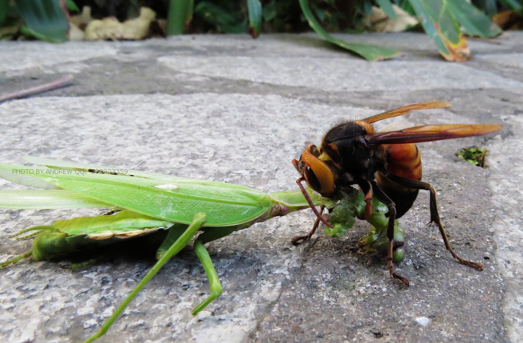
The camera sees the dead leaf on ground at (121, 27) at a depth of 0.470m.
